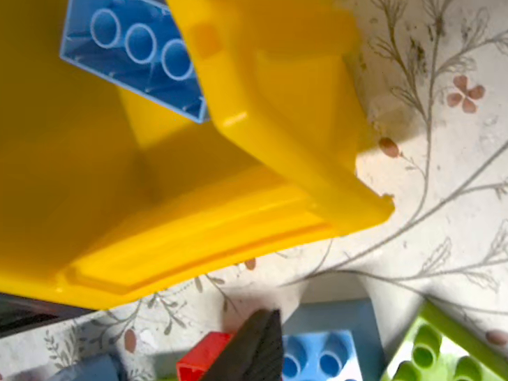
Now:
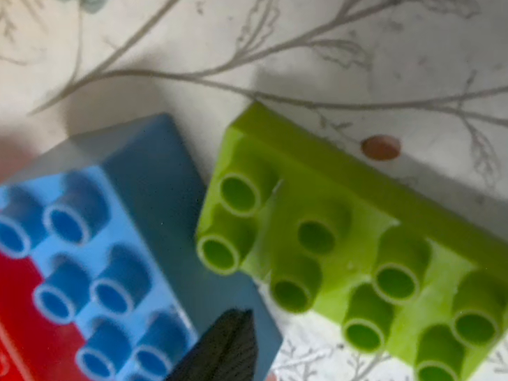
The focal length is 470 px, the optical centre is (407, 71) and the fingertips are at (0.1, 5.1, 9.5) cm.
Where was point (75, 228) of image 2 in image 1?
[335, 367]
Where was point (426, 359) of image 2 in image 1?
out of view
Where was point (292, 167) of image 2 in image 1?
[448, 344]
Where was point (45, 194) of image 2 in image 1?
[310, 343]
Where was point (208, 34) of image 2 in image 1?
[406, 258]
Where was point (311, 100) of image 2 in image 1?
[460, 304]
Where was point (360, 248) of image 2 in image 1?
out of view
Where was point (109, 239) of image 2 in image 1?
[345, 376]
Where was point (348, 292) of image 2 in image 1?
out of view
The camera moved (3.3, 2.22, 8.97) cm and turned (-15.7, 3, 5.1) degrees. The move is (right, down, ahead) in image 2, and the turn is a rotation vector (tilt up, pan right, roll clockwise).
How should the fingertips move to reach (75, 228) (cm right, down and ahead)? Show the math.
In image 1: (335, 367)
Lens distortion: small
Without the rotation = (335, 367) rotated by (15.7, -3, -5.1) degrees = (338, 217)
Shift in x = 338 − 75 = 263 px
Pixels from centre = 338 − 407 = -69 px
Depth = (focal length × move right − pixels from centre × move ahead) / shift = (470 × 3.3 − (-69) × 8.97) / 263 = (1551 − (-618.93)) / 263 = 2169.93 / 263 = 8.3 cm
Right of the camera ≈ -5.8 cm
Down from the camera ≈ 2.6 cm
From the fingertips = (right, down, depth) − fingertips = (-5.8, 2.6, 8.3) − (0.1, 5.1, 9.5) = (-5.9, -2.5, -1.2) cm
Between the fingers? no
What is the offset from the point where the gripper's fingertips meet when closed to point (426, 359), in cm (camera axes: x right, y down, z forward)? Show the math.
In image 1: out of view, so can't triangulate
Depth ≈ 9.0 cm
Right of the camera ≈ 0.4 cm
Down from the camera ≈ 5.2 cm
From the fingertips = (right, down, depth) − fingertips = (0.4, 5.2, 9.0) − (0.1, 5.1, 9.5) = (0.3, 0.1, -0.5) cm
Between the fingers? yes
